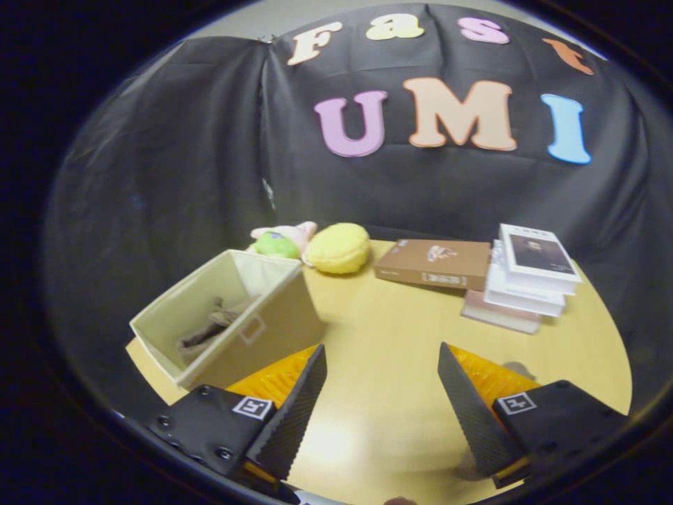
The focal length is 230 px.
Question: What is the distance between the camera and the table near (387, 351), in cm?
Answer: 34.9

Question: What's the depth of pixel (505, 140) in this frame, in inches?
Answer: 19.1

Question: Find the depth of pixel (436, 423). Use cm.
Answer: 20.6

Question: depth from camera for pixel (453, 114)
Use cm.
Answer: 53.3

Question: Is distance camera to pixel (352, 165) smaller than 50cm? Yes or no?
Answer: No

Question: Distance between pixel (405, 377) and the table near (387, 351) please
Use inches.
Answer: 2.6

